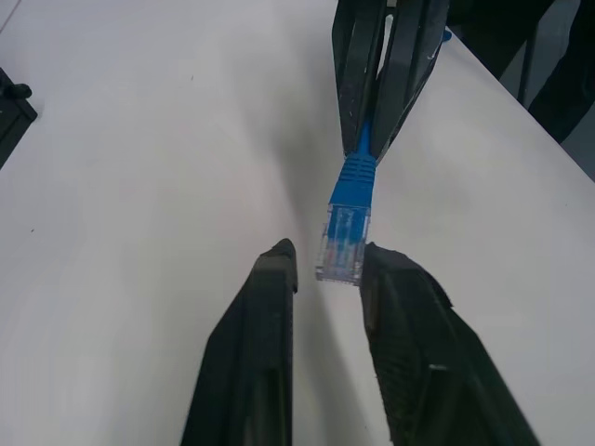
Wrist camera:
the spot at <375, 249> distance from lens: 9.2 cm
sensor-to-spot at <271, 315> distance: 6.8 cm
which nearer the spot at <239, 144> vs the spot at <428, 307>: the spot at <428, 307>
